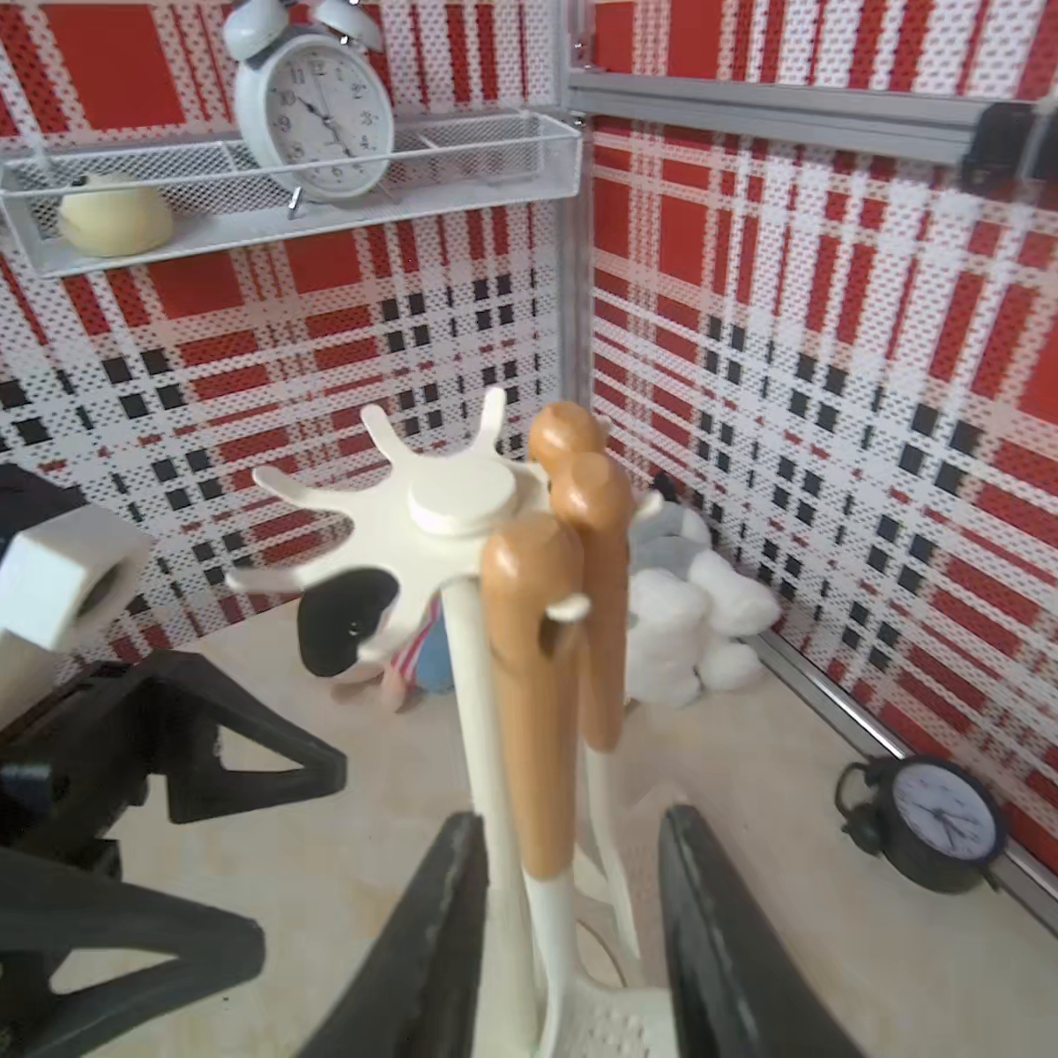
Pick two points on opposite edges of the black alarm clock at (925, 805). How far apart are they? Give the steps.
Actual size ≈ 9.2 cm
Edge pixels: (890, 862), (952, 763)
Size in the image = √((952 - 890)² + (862 - 763)²) = 117 px
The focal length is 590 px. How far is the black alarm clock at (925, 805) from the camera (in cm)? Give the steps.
Depth = focal length · actual size / size in the image = 590 · 9.2 / 117 = 46.4 cm
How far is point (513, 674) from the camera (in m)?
0.130
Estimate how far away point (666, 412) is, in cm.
71.8
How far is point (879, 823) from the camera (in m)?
0.474
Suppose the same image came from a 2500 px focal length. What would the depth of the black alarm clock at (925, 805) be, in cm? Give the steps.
Depth = focal length · actual size / size in the image = 2500 · 9.2 / 117 = 196.6 cm
